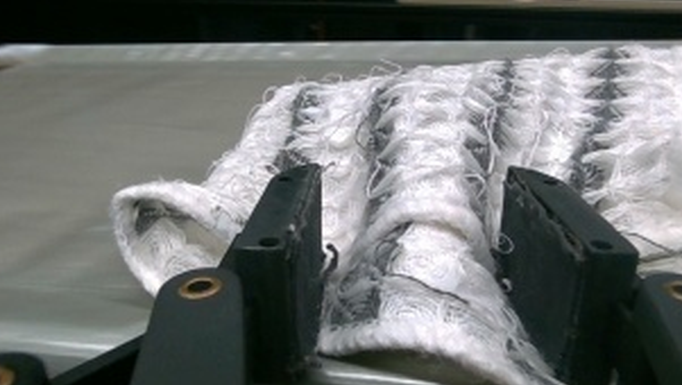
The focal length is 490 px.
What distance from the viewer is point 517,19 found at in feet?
3.823

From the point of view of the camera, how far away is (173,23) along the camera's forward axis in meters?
1.522

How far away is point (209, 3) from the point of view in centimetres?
145.7

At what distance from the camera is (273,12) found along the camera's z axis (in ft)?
4.280

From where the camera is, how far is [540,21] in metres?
1.146
